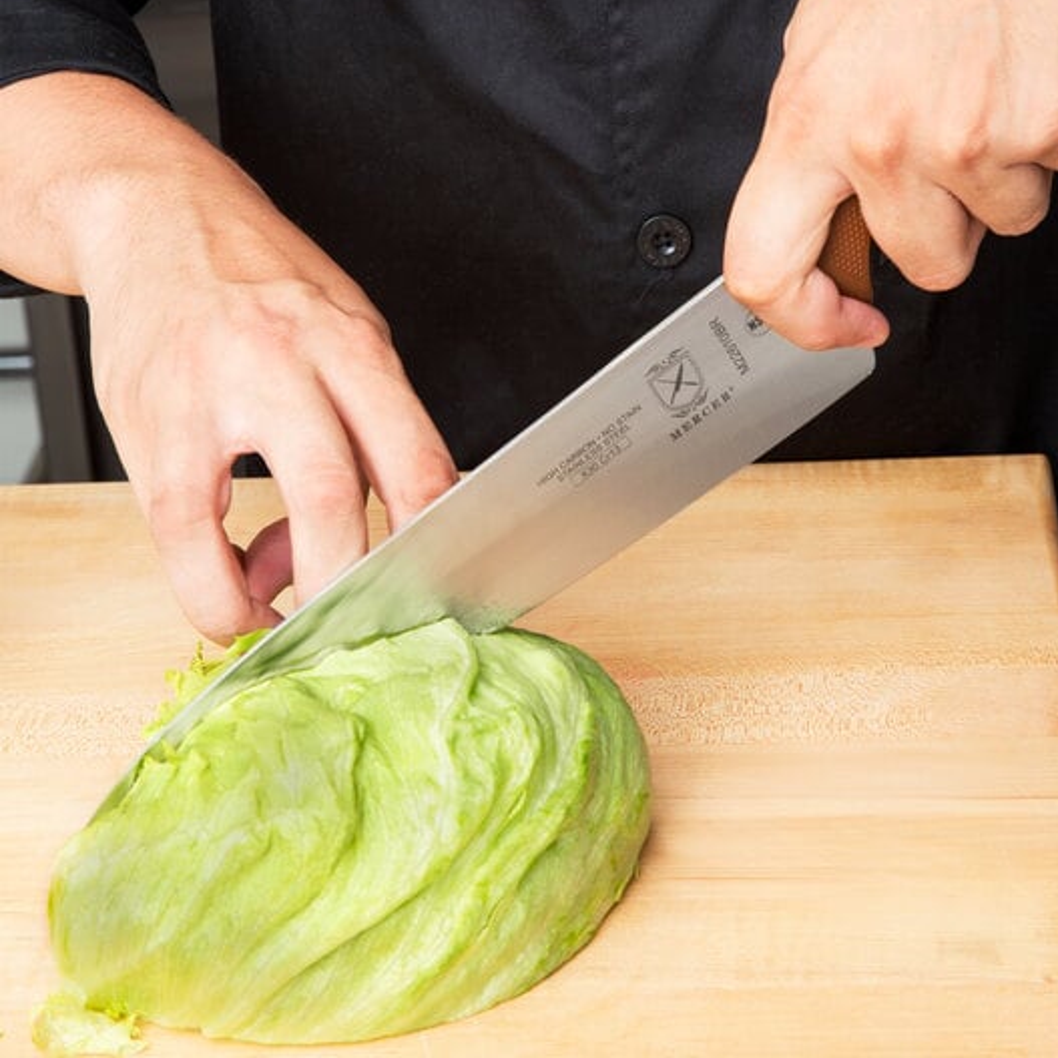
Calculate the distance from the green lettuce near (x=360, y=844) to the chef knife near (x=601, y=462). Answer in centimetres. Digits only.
12.9
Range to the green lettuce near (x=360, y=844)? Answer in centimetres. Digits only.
80.5
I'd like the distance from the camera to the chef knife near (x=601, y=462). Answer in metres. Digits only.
0.853
